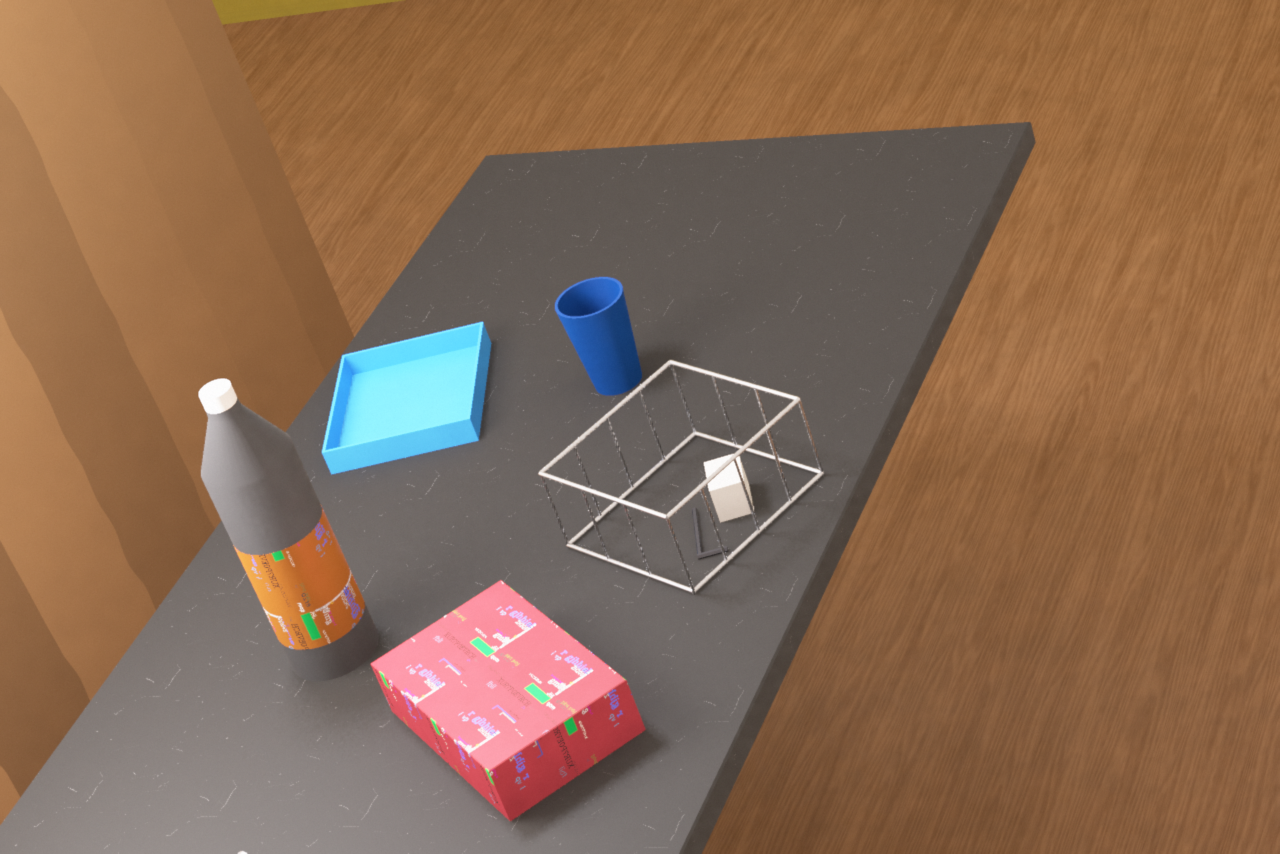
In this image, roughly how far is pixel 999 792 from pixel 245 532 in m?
1.15

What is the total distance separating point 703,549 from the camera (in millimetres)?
2583

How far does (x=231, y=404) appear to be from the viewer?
245.4cm

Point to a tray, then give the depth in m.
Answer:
[408, 398], 2.949 m

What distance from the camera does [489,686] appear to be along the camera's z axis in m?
2.41

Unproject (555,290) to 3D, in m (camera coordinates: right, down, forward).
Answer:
(-0.093, -0.151, 3.049)

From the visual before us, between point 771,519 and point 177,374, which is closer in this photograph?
point 771,519

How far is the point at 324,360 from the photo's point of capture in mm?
3593

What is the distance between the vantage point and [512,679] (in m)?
2.41

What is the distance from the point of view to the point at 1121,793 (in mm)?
3211

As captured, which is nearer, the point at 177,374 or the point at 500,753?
the point at 500,753

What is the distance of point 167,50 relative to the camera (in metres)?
3.30

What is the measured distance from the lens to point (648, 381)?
8.763ft

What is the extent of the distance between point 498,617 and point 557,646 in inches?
3.31

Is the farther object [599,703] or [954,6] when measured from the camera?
[954,6]

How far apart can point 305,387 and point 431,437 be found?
0.74 metres

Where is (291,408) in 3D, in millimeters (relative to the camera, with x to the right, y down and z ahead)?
(-445, -24, 3525)

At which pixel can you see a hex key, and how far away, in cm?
(698, 539), 258.9 cm

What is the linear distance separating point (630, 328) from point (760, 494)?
28.2cm
